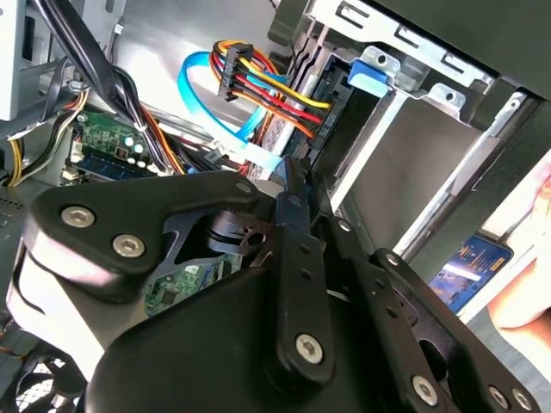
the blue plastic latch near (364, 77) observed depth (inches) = 6
